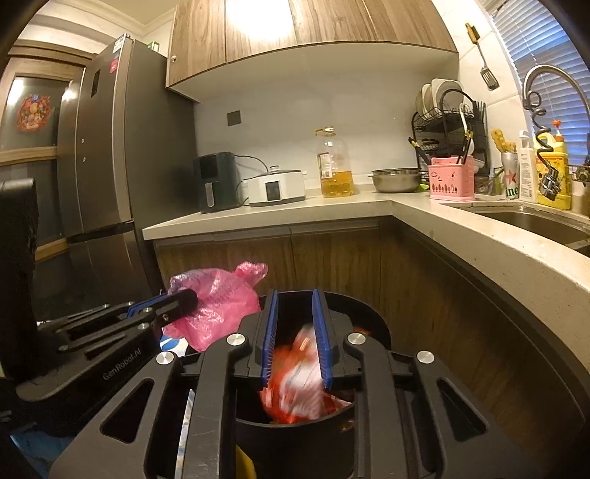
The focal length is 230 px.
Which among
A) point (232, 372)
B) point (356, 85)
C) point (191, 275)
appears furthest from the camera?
point (356, 85)

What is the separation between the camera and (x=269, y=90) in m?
1.14

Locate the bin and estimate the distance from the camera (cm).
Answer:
(372, 317), 25.3 cm

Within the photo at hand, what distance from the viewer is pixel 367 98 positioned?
1072mm

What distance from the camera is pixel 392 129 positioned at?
1.10 m

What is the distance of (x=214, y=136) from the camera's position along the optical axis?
49.54 inches

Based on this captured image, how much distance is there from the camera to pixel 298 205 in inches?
31.54

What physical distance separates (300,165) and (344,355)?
123.7 cm

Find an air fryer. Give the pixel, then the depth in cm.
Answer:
[216,182], 107.2 cm

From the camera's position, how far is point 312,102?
3.706 feet

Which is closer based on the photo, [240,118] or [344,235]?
[344,235]

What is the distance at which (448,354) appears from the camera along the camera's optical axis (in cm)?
32.0

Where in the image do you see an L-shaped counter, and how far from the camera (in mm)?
(369, 206), 678 mm

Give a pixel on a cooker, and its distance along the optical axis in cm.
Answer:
[275, 185], 96.1 cm

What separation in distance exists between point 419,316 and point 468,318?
0.849ft

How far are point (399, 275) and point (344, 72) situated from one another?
1.16 m

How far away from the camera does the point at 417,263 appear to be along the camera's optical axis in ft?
1.73

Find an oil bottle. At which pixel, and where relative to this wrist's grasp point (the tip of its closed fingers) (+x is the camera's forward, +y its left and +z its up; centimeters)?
(334, 161), offset (86.5, -18.7, 40.2)

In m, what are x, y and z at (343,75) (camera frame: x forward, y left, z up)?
(1.052, -0.293, 0.971)

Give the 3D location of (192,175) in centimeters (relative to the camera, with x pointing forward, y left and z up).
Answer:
(123.8, 60.8, 39.6)

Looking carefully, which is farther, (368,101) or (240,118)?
(240,118)

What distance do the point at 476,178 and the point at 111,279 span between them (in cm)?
168.7

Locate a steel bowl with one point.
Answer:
[396,180]
